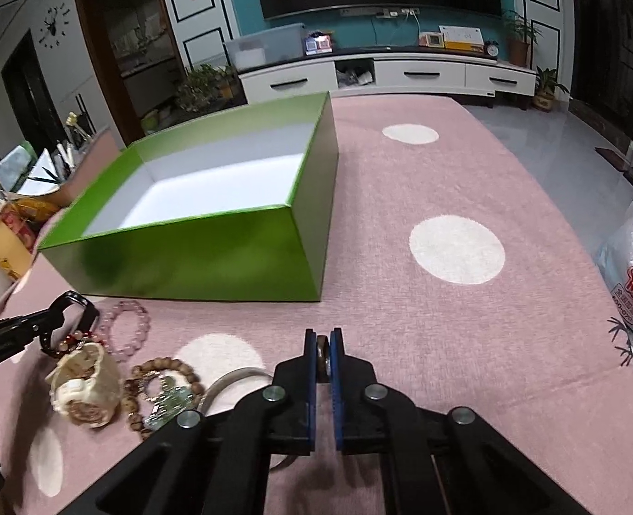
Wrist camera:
### How far into the scene is pixel (344, 487), counting from the camera? Use a full sentence.
The distance between the camera and pixel (344, 487) comes out to 3.9 inches.

### What distance separates pixel (200, 131) from pixel (397, 121)? Use a full sentence.
The 3D distance between pixel (200, 131) and pixel (397, 121) comes to 10.3 inches.

### What distance is there between pixel (309, 277) and pixel (344, 487)? Use a full sentence.
The real-world distance between pixel (309, 277) and pixel (344, 487) is approximately 4.4 inches.

### Which is at less depth: pixel (397, 121) or pixel (407, 145)? Use a full sentence.
In the depth comparison of pixel (397, 121) and pixel (407, 145), the closer one is pixel (407, 145).

### Depth to pixel (219, 427), please. Use a full sentence.
In this image, the depth of pixel (219, 427) is roughly 2.5 inches.

### camera to pixel (200, 131) distance pls
Use a full sentence.
Pixel (200, 131) is at a depth of 11.8 inches.

### Find the real distance, not the image one, between pixel (407, 145) and pixel (219, 427). Use a full sentence.
Pixel (219, 427) lies at a distance from pixel (407, 145) of about 12.7 inches.

